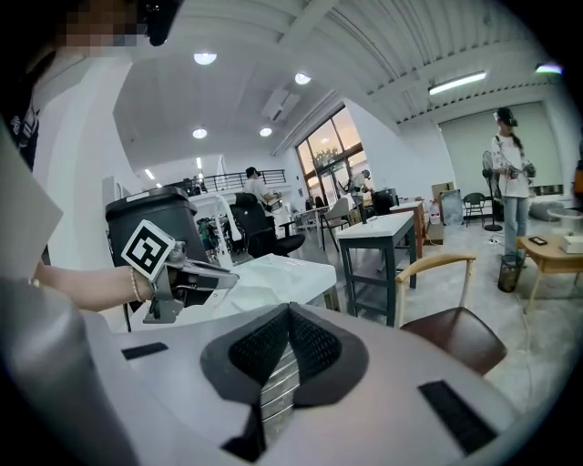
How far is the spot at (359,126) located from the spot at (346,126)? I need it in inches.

34.3

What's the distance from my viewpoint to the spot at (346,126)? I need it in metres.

4.127

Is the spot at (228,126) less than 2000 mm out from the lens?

Nope.

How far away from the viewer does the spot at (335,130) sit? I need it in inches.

177.8

